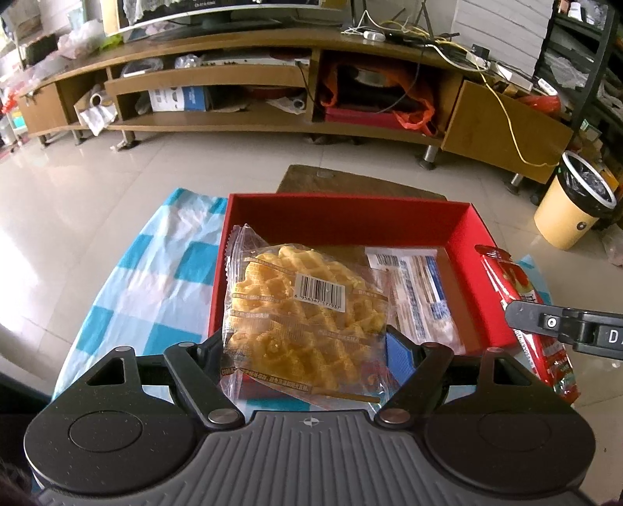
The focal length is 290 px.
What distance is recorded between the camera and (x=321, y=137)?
898 millimetres

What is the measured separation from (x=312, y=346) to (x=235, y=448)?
0.07 m

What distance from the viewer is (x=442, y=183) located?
33.68 inches

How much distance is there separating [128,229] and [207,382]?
761mm

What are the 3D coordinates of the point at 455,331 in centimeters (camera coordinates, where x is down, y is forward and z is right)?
(6.5, 25.0, 13.9)

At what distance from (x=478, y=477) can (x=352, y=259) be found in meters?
0.29

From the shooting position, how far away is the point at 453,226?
0.33m

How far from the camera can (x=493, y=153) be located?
708 mm

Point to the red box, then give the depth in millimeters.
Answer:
(351, 210), 304 millimeters

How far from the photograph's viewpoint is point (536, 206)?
85.8 centimetres

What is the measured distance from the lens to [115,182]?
78.3 cm

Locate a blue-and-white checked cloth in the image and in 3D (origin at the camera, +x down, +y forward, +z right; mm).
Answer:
(156, 280), at (19, 285, -167)

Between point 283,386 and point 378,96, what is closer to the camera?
point 283,386

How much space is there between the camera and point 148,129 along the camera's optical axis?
782 mm

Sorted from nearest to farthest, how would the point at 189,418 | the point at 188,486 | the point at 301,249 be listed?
the point at 188,486
the point at 189,418
the point at 301,249

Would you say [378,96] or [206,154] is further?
[206,154]

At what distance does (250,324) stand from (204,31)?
99.5cm

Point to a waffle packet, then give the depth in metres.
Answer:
(300,311), 0.130 metres

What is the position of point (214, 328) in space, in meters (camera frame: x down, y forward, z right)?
(0.046, 0.195, -0.068)

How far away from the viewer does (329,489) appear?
0.127ft
